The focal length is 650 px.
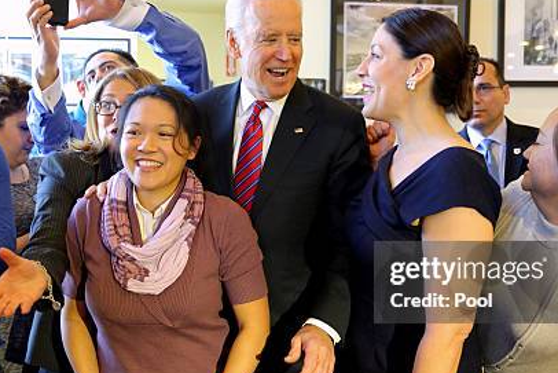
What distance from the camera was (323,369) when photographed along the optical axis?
5.00ft

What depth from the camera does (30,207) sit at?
238 cm

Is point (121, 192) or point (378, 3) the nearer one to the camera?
point (121, 192)

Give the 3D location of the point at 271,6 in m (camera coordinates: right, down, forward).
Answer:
(-0.02, -0.50, 1.79)

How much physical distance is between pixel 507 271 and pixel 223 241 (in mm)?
677

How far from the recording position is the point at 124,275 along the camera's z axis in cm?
145

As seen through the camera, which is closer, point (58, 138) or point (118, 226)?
point (118, 226)

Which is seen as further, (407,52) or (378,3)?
(378,3)

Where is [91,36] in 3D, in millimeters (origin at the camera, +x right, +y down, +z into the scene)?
(-1366, -1091, 4773)

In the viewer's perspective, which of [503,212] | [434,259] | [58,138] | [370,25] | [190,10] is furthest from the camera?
[190,10]

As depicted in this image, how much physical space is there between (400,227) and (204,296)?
48 centimetres

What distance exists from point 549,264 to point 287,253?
0.66 m

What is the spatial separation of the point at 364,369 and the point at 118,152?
33.7 inches

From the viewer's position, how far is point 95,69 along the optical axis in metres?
2.63

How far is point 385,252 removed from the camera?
150cm

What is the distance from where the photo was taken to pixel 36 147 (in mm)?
2816

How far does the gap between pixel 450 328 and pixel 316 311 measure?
37 centimetres

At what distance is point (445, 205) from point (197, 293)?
59 centimetres

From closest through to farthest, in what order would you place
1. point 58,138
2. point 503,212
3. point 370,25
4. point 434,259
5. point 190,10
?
point 434,259 < point 503,212 < point 58,138 < point 370,25 < point 190,10

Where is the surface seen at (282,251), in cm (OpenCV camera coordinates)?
(1, 17, 175)

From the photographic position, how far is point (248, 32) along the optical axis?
5.94ft

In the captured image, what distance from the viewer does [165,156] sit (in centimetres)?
154

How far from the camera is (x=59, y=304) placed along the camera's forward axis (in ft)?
4.96
